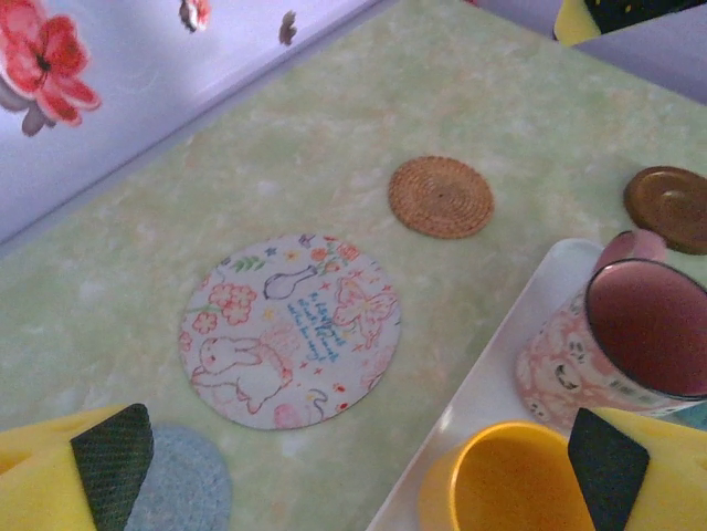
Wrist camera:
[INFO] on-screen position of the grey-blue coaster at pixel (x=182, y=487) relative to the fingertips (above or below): below
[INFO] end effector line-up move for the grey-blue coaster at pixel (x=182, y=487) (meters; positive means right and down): (-0.12, 0.20)
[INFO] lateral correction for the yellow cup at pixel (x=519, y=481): right
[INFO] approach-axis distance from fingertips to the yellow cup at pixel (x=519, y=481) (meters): 0.11
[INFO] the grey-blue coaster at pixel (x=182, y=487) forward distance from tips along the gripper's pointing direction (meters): 0.11
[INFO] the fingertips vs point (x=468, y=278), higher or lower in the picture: lower
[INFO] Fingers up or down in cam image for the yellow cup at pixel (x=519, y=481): down
